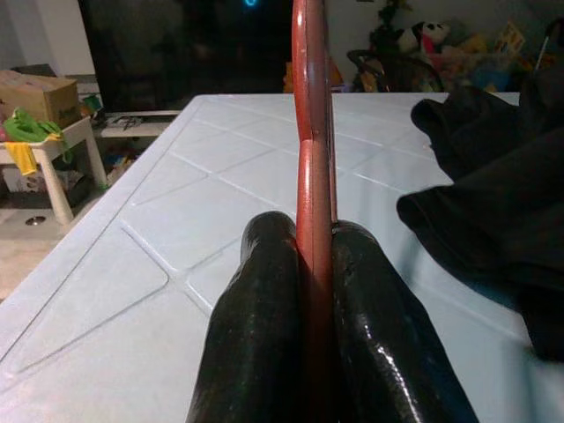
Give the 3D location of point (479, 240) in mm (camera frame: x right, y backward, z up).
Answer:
(131, -232, -19)

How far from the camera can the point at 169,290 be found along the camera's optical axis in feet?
0.706

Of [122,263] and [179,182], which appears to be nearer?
[122,263]

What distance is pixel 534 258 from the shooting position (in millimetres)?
195

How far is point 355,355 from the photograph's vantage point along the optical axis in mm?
58

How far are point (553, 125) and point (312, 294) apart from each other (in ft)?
0.843

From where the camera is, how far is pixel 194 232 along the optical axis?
273mm

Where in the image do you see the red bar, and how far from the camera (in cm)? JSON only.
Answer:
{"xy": [310, 106], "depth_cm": 10.1}

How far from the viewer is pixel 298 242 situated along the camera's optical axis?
0.082 meters

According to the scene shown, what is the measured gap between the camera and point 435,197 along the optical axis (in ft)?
0.906

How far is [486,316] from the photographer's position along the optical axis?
0.647 ft

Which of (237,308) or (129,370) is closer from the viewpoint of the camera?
(237,308)

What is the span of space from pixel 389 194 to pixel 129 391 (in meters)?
0.256

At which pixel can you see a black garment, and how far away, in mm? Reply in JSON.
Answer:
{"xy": [493, 203], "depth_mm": 249}

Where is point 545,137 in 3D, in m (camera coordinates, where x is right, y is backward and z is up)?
(0.179, -0.239, 0.050)

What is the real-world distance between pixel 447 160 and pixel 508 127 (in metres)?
0.090

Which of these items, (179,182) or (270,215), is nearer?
(270,215)

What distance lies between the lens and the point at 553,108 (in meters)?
0.241

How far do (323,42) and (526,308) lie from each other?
0.609ft
